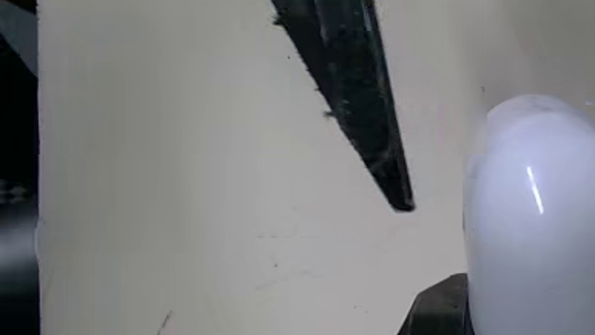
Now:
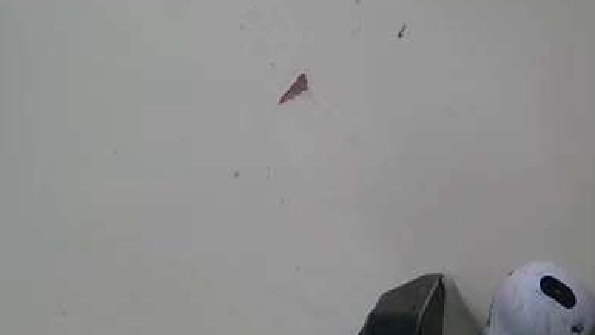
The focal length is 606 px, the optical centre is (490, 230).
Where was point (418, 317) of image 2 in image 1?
on the gripper
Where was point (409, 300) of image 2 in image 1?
on the gripper
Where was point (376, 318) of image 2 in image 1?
on the gripper
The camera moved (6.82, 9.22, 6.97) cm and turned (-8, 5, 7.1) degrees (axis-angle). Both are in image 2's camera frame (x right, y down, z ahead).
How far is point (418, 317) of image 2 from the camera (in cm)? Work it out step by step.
Match in image 1: it moves with the camera, so can't triangulate
Depth by eye ≈ 7.7 cm
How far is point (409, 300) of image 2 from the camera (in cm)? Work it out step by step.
Match in image 1: it moves with the camera, so can't triangulate
Depth by eye ≈ 8.2 cm
